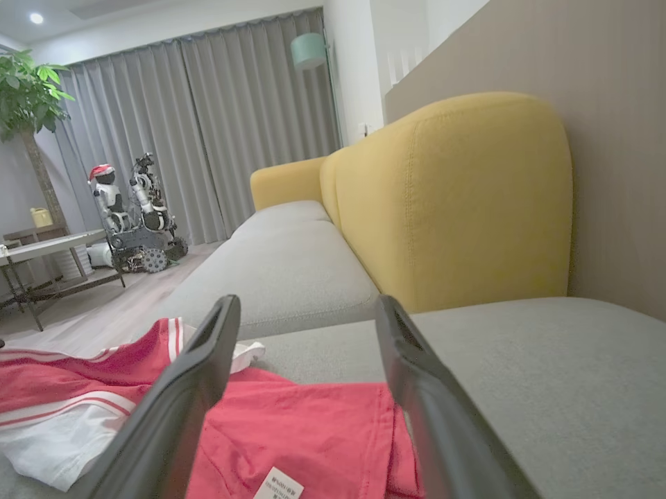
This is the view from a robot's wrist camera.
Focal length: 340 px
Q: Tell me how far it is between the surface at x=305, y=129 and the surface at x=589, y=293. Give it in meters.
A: The Euclidean distance from the surface at x=305, y=129 to the surface at x=589, y=293 measures 3.38 m.
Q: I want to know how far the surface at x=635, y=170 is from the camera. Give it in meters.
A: The distance from the camera to the surface at x=635, y=170 is 0.52 m.
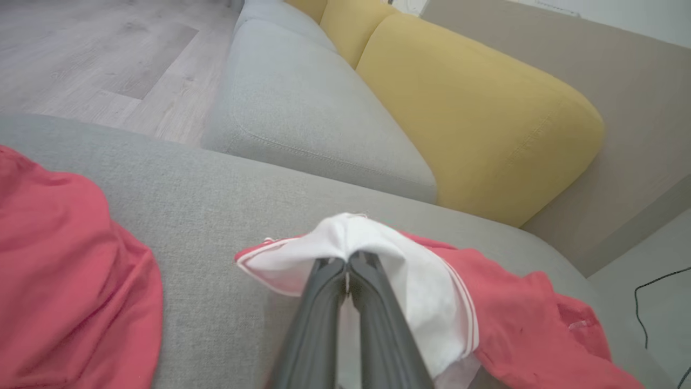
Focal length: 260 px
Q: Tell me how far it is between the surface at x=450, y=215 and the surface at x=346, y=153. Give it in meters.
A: The Euclidean distance from the surface at x=450, y=215 to the surface at x=346, y=153 measures 0.24 m.
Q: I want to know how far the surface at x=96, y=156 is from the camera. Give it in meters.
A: The distance from the camera to the surface at x=96, y=156 is 0.25 m.
